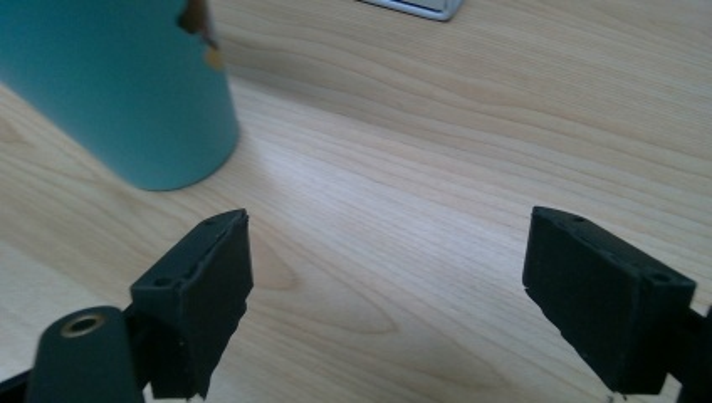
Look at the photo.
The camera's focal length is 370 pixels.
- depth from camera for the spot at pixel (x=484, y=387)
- 13.6 centimetres.
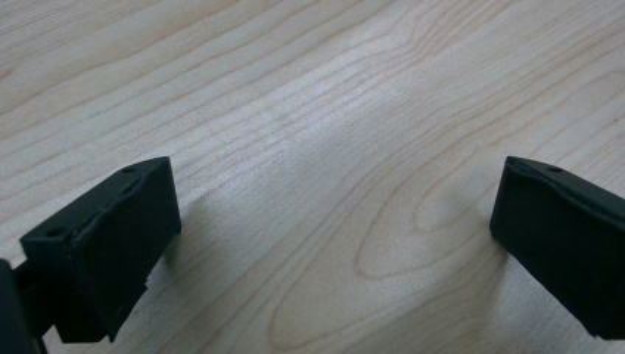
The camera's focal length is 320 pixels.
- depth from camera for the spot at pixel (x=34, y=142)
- 12.2 centimetres.
